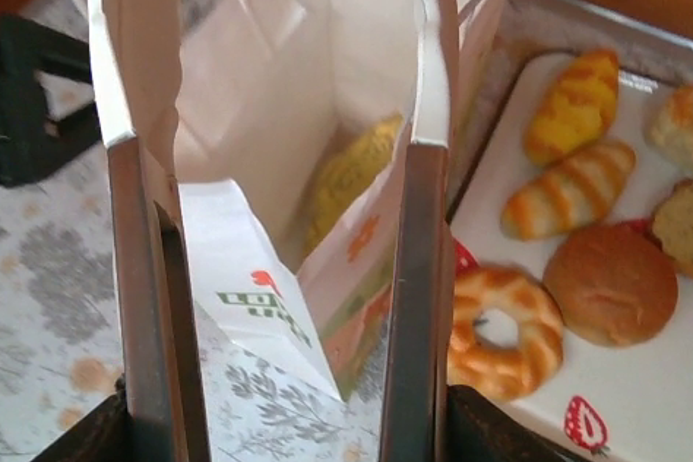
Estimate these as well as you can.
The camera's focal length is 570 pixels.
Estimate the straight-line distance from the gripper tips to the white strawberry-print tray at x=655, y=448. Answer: 44.0 cm.
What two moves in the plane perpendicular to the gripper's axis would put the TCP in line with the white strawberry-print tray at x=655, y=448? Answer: Right by 27.4 cm; down by 26.0 cm.
